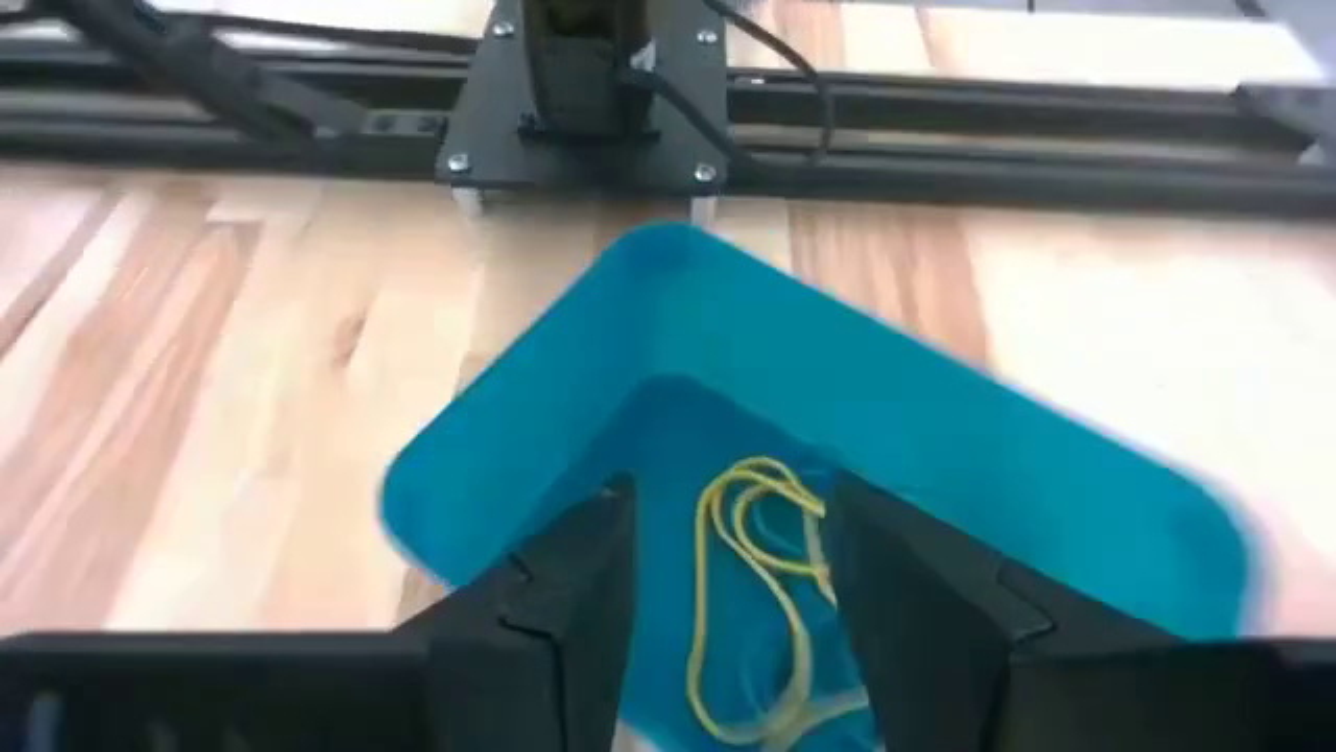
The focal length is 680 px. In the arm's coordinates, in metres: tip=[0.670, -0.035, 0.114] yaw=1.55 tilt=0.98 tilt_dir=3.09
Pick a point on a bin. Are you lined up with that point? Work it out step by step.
Bin: at (940, 471)
Where the gripper would land, going straight down: (690, 662)
Error right in the picture ≈ 0.080 m
Error up in the picture ≈ 0.055 m
Picture right, in the arm's axes = (cos(yaw), sin(yaw)) = (cos(1.55), sin(1.55)) = (0.021, 1.000)
Picture up, in the arm's axes = (-sin(yaw), cos(yaw)) = (-1.000, 0.021)
Move = error right · picture right + error up · picture up = 0.080 · (0.021, 1.000) + 0.055 · (-1.000, 0.021) = (-0.053, 0.081) m
Goal = tip + move = (0.670, -0.035) + (-0.053, 0.081) = (0.617, 0.046) m
Distance to move = √((-0.053)² + 0.081²) = 0.097 m
Lined up (within 0.02 m)? 0.097 ≥ 0.02, so no
